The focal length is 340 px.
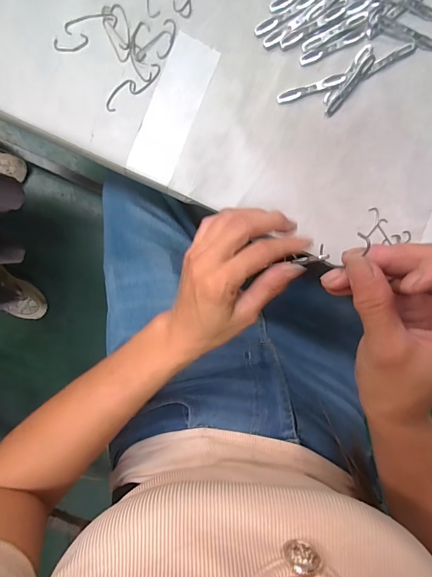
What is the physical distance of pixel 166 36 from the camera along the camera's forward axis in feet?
1.09

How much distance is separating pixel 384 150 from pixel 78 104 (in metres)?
0.31

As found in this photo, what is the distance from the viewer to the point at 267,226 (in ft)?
0.79

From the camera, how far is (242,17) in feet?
1.09

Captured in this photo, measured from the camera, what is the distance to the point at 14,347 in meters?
1.14

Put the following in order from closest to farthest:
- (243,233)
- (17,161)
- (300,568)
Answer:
(300,568), (243,233), (17,161)

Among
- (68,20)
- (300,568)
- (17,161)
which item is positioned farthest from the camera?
(17,161)

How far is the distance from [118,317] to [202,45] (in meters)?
0.31

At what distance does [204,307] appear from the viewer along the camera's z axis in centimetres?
24.7

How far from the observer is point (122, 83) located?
0.33m

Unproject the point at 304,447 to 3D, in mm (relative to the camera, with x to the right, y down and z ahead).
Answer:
(83, 148, 322)

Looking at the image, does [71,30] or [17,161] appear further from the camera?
[17,161]

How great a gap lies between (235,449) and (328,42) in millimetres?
400

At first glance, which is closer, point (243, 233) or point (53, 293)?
point (243, 233)

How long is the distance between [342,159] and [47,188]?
1.00 meters

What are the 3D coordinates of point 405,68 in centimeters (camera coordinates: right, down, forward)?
(18.9, -22.0, 34.2)

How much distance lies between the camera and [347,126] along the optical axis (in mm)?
344

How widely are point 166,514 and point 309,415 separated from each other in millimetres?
188

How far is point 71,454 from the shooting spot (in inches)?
10.80

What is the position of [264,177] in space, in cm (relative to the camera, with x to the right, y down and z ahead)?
(4.9, -11.1, 34.3)

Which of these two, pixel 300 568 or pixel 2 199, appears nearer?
pixel 300 568

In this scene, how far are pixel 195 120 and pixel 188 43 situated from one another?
0.237 ft

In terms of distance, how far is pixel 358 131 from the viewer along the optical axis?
34.4 cm
